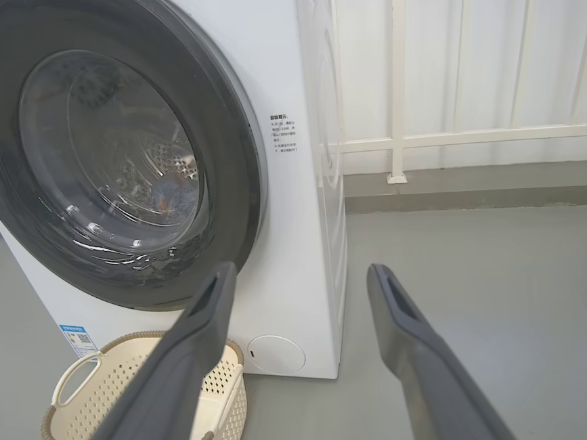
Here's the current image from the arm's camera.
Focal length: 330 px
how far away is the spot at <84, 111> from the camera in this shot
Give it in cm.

49.0

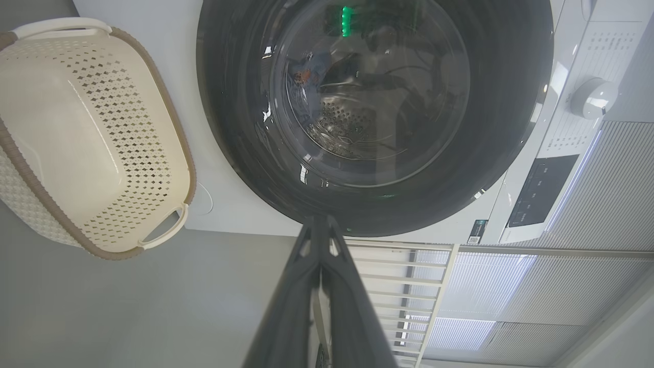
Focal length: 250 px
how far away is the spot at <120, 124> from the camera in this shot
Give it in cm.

42.2

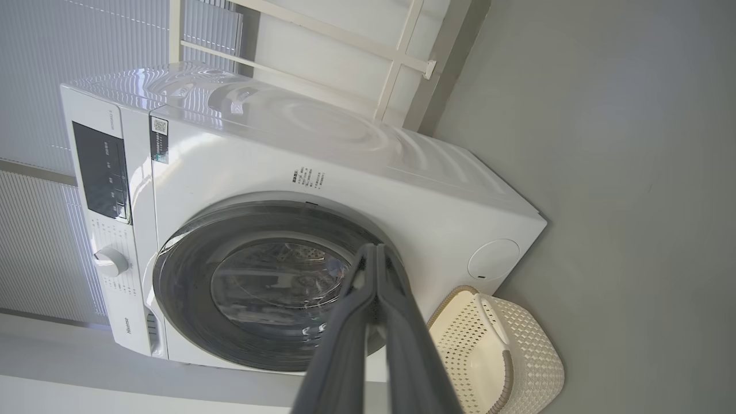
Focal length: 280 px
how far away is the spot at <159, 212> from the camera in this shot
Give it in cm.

43.0

